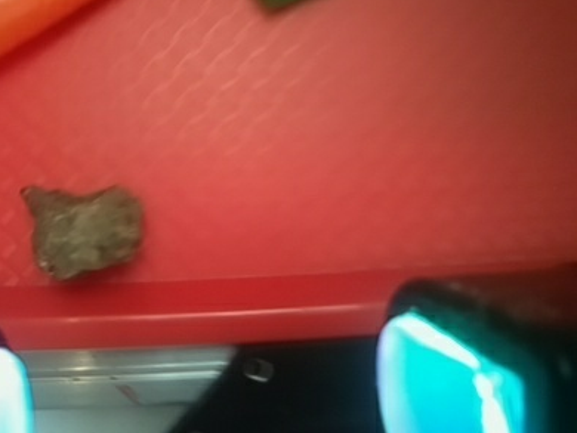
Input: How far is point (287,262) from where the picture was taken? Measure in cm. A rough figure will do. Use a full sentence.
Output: Seen from the camera, point (287,262) lies at a depth of 17 cm.
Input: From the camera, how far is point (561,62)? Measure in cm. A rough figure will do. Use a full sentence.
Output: Point (561,62) appears at a camera distance of 19 cm.
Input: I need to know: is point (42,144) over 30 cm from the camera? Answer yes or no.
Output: no
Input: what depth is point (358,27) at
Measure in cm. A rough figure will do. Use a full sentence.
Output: Looking through the camera, point (358,27) is about 18 cm away.
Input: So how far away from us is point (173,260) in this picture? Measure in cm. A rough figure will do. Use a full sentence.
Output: Point (173,260) appears at a camera distance of 17 cm.
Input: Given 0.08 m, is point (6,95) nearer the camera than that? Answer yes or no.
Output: no
